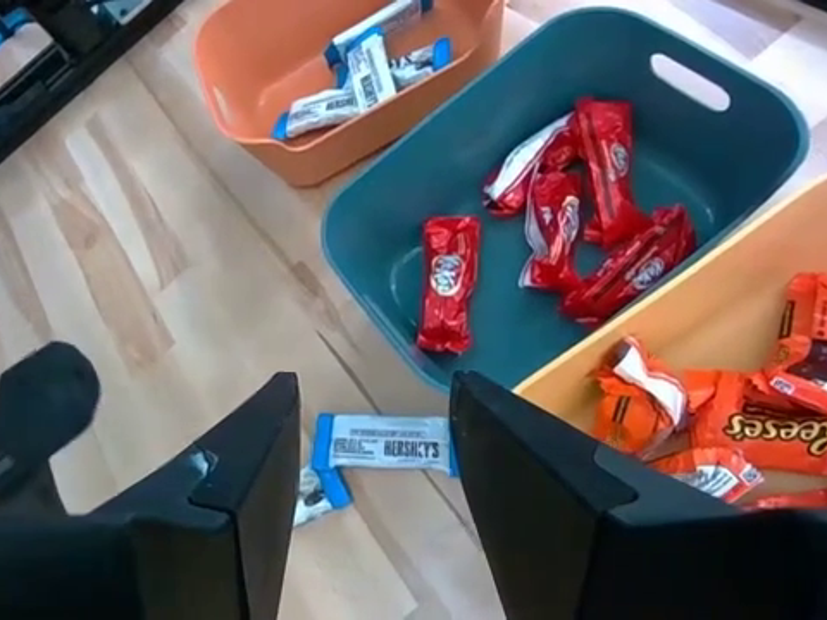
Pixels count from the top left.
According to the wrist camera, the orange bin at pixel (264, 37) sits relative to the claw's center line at ten centimetres up.
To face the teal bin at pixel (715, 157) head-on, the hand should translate nineteen centimetres to the right and three centimetres up.
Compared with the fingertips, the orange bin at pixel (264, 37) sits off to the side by seven centimetres to the left.
